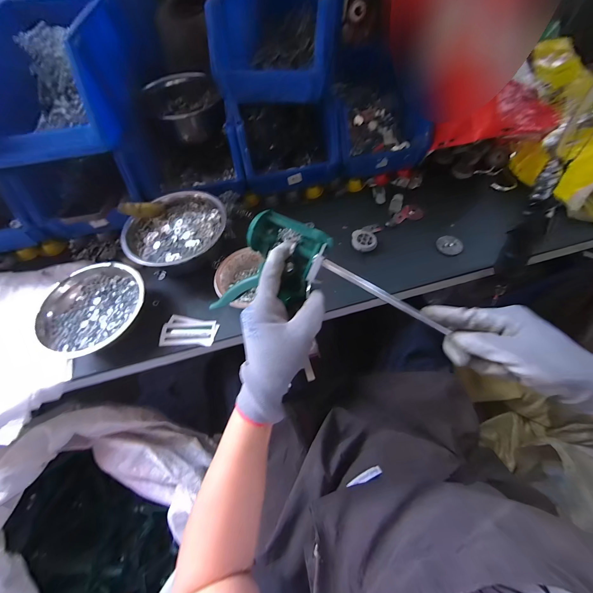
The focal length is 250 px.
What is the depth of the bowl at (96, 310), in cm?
42.9
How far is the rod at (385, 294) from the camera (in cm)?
26.7
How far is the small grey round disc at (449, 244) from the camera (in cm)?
50.2
